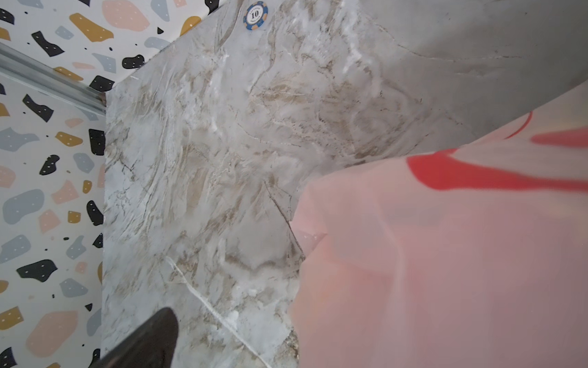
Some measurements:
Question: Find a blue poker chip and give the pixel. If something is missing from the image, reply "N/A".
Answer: (255, 15)

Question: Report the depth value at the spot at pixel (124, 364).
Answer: 6 centimetres

